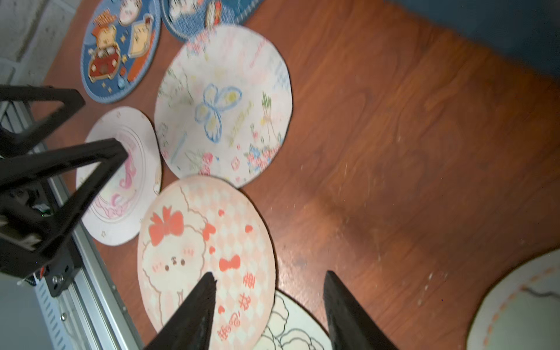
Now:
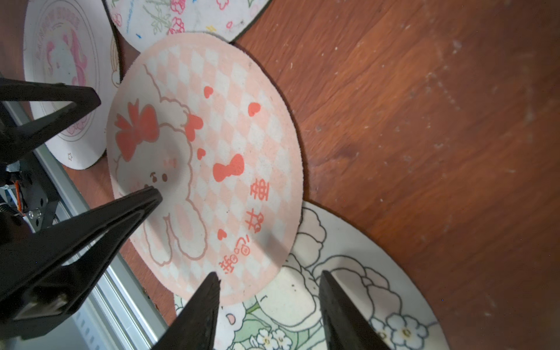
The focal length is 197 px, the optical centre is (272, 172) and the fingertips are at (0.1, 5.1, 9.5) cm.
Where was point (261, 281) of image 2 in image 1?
[246, 347]
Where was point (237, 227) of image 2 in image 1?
[232, 305]
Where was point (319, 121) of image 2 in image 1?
[285, 243]
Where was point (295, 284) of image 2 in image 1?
[268, 349]
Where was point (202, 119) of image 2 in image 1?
[215, 228]
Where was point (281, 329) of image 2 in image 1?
out of view
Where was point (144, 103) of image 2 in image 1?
[175, 209]
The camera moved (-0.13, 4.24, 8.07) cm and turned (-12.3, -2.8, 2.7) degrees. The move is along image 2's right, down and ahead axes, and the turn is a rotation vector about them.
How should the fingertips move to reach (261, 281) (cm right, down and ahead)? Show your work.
Match in image 1: (246, 347)
Lens distortion: small
Without the rotation = (246, 347) rotated by (12.3, 2.8, -2.7) degrees = (265, 283)
Disparity in x = 265 − 261 = 4 px, too small to triangulate
Estimated depth ≈ 12.5 cm
Right of the camera ≈ -0.6 cm
Down from the camera ≈ 6.5 cm
From the fingertips = (right, down, depth) − fingertips = (-0.6, 6.5, 12.5) − (0.1, 5.1, 9.5) = (-0.7, 1.4, 3.0) cm
Between the fingers? no
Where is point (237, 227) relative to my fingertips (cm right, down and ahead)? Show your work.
Match in image 1: (232, 305)
Lens distortion: small, but non-square pixels can throw off triangulation
Estimated depth ≈ 12.7 cm
Right of the camera ≈ -2.3 cm
Down from the camera ≈ 3.3 cm
From the fingertips = (right, down, depth) − fingertips = (-2.3, 3.3, 12.7) − (0.1, 5.1, 9.5) = (-2.4, -1.8, 3.2) cm
Between the fingers? no
